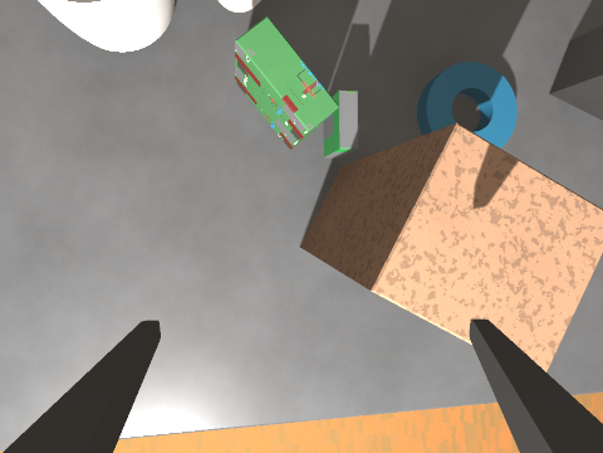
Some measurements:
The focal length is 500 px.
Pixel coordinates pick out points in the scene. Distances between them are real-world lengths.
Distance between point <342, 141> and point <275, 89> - 6.0 centimeters
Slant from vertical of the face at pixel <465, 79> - 90 deg
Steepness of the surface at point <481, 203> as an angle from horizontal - 0 deg
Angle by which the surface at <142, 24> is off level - 87 deg
